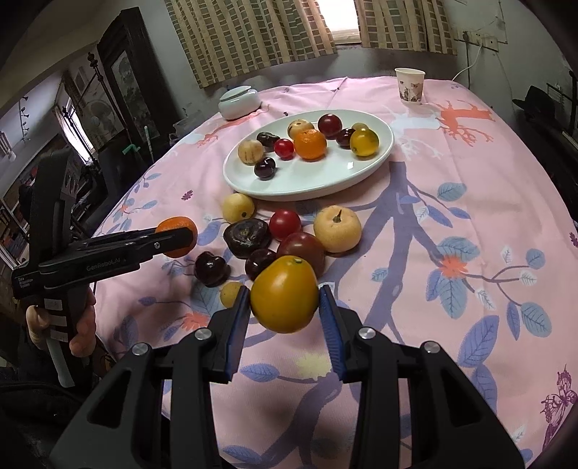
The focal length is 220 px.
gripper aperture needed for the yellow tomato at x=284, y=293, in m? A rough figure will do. About 0.04 metres across.
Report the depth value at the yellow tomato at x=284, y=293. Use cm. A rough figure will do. 11 centimetres, roughly.
